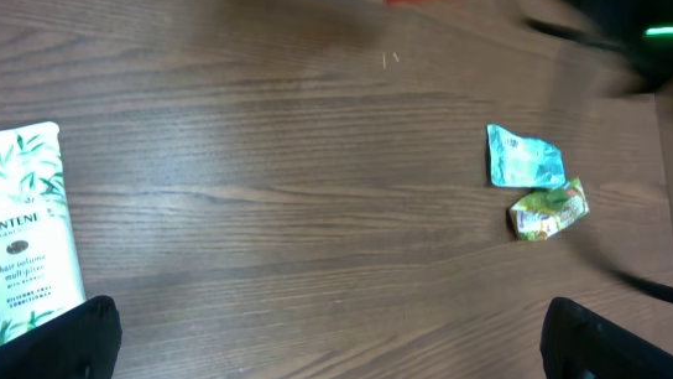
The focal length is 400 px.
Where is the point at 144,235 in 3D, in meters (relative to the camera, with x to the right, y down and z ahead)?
(-0.156, 0.037, 0.321)

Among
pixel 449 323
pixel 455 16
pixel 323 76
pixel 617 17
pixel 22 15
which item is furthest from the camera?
pixel 455 16

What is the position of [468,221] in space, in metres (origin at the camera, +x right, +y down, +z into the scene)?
(0.165, 0.039, 0.512)

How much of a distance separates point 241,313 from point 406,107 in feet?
0.96

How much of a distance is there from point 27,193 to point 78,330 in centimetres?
24.3

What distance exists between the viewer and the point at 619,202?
0.70 m

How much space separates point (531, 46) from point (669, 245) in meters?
0.50

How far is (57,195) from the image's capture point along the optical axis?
0.27m

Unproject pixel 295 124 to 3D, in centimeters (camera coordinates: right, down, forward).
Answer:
(-4.2, -6.5, 39.8)

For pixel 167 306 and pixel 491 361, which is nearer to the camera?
pixel 167 306

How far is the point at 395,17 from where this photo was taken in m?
0.48

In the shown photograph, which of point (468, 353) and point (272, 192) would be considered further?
point (468, 353)

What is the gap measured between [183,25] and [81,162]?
14.8 centimetres

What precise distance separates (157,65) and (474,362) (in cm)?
47.7

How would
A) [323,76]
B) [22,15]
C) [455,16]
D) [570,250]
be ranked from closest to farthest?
[22,15] → [323,76] → [455,16] → [570,250]

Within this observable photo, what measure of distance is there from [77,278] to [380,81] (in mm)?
349

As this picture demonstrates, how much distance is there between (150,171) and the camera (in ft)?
1.07

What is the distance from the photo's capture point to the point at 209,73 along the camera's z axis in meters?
0.36

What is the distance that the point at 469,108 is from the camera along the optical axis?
1.745ft

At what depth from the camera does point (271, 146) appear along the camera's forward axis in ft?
1.26

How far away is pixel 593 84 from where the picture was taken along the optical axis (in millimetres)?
699

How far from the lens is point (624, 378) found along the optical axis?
6.7 cm

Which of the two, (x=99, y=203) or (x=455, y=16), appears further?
(x=455, y=16)
